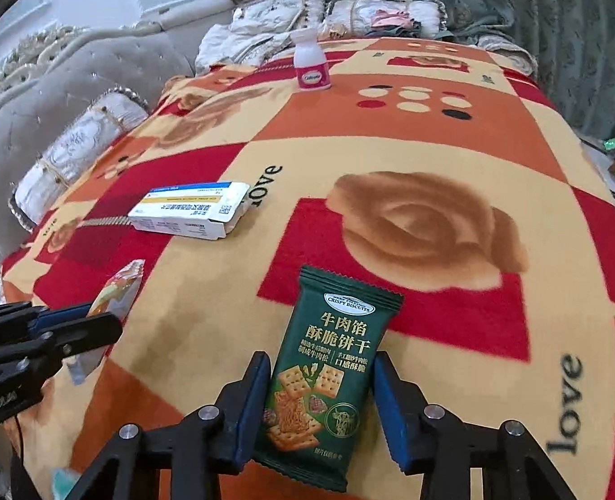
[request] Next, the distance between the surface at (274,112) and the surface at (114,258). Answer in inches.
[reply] 10
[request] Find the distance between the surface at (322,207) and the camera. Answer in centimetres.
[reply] 20
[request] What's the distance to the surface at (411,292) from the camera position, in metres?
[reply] 0.14
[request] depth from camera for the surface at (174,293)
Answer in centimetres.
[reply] 18
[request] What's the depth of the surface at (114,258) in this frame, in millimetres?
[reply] 227
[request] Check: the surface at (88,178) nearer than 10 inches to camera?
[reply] No.
